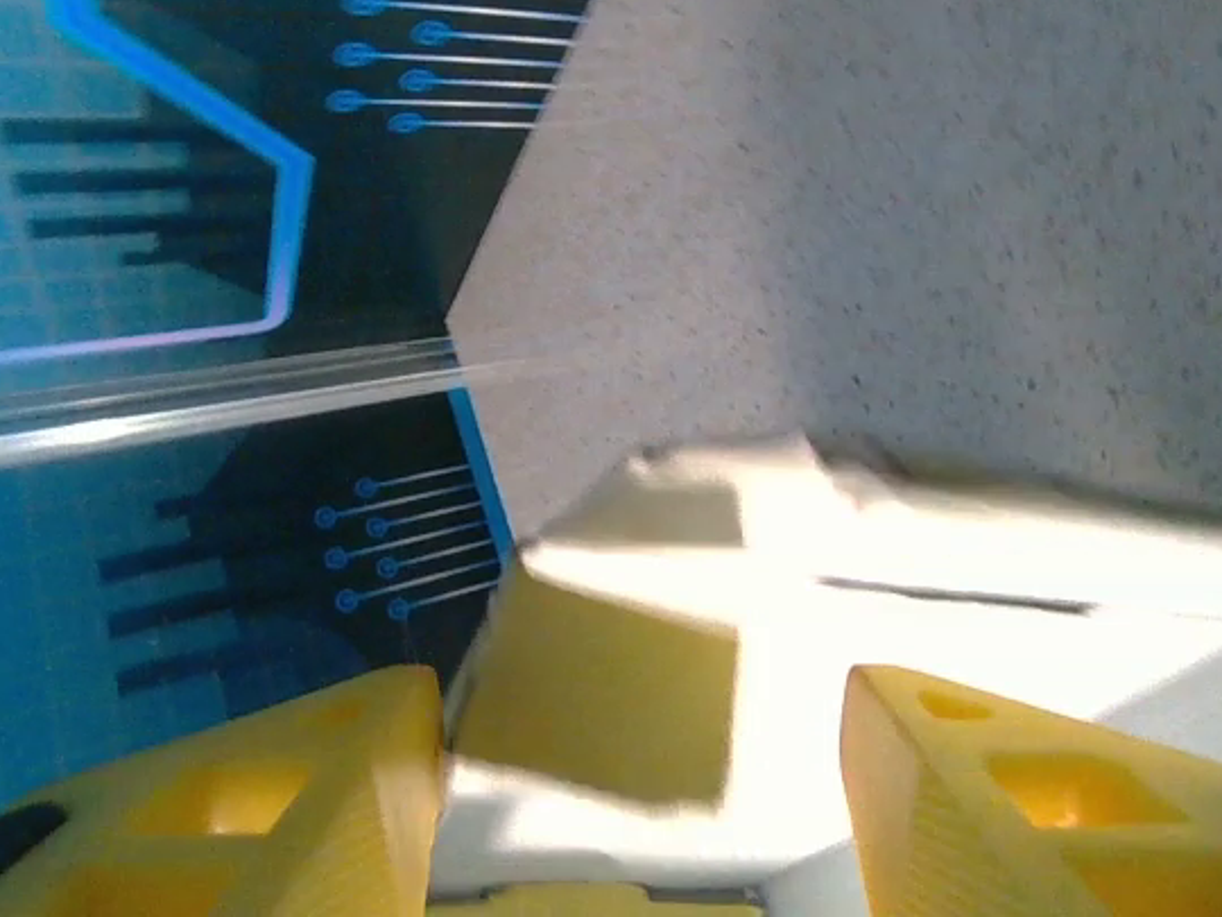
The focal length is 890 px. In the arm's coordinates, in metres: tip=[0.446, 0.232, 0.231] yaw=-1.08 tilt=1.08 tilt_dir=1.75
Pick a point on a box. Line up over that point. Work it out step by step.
Box: pixel (589, 680)
Spot straight below the gripper: (641, 711)
Error right in the picture ~ -0.003 m
Error up in the picture ~ 0.004 m
Picture right, in the arm's axes = (cos(yaw), sin(yaw)) = (cos(-1.08), sin(-1.08)) = (0.471, -0.882)
Picture up, in the arm's axes = (-sin(yaw), cos(yaw)) = (0.882, 0.471)
Move = error right * picture right + error up * picture up = -0.003 * (0.471, -0.882) + 0.004 * (0.882, 0.471) = (0.002, 0.005) m
New position = tip + move = (0.446, 0.232) + (0.002, 0.005) = (0.448, 0.237) m
Length of the move = sqrt(0.002**2 + 0.005**2) = 0.005 m
Lined up before the move (within 0.02 m)? 0.005 < 0.02, so yes
